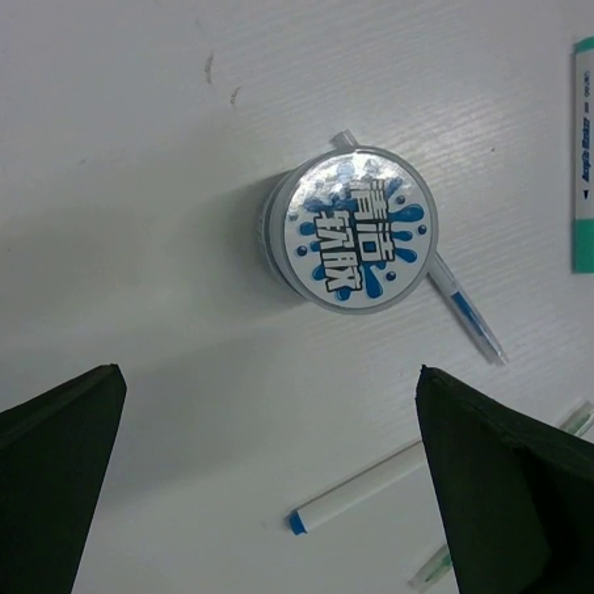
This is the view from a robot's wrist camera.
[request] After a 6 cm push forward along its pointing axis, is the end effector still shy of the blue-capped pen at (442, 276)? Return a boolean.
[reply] true
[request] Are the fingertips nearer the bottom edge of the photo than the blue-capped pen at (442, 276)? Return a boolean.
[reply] true
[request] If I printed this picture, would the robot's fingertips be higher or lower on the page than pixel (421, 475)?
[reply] higher
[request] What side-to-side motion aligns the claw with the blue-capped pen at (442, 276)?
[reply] 9 cm to the right
